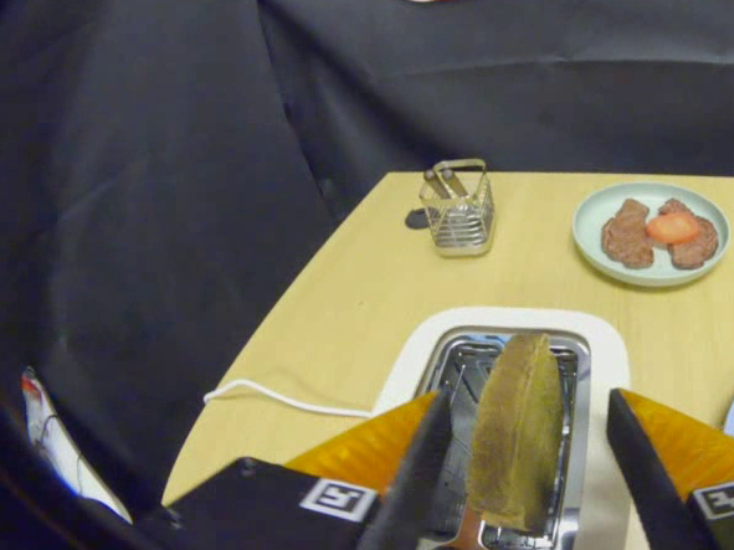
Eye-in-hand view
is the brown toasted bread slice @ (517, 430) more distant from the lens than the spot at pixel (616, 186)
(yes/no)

no

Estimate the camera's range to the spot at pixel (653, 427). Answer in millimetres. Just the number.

94

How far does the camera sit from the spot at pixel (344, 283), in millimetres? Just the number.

550

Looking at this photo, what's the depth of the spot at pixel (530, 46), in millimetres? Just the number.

538

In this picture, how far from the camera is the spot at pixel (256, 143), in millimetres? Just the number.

791

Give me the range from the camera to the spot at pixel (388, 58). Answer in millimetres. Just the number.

677

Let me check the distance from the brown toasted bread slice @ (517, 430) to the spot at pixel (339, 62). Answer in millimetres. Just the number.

822

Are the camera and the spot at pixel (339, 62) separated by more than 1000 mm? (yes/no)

no

